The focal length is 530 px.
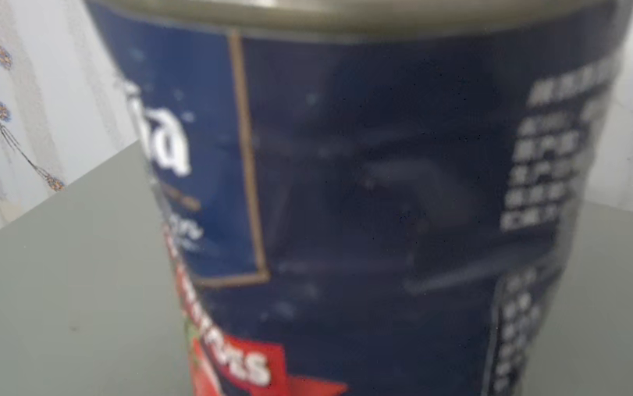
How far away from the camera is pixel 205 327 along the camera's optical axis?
7.5 cm

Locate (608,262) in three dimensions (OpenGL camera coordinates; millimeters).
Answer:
(95, -19, -170)

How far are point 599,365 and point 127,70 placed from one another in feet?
0.452

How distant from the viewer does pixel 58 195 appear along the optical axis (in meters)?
0.211

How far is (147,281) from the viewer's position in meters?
0.173

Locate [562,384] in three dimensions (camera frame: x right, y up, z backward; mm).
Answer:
(64, -45, -137)

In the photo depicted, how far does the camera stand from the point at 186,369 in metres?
0.147

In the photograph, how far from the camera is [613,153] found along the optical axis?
0.293 metres

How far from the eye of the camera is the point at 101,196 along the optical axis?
0.210m

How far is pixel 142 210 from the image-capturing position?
20.2 cm

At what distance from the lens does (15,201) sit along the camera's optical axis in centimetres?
60.5

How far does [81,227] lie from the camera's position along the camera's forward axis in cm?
19.6

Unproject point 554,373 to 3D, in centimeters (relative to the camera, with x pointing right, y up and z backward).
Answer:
(6.3, -4.3, -14.0)
